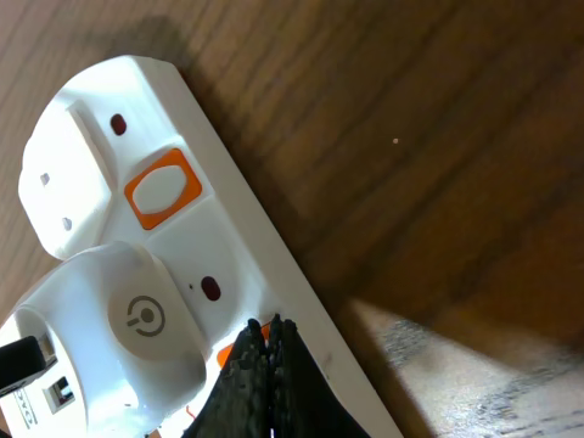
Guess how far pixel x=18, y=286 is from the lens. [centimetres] That's 20.9 cm.
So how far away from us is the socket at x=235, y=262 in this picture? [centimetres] 10.5 cm or so.
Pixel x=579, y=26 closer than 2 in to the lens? no
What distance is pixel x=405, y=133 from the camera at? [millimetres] The camera is 98 mm from pixel x=405, y=133.
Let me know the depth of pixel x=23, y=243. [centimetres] It's about 19.9 cm away.
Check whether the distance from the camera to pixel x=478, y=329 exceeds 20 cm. no
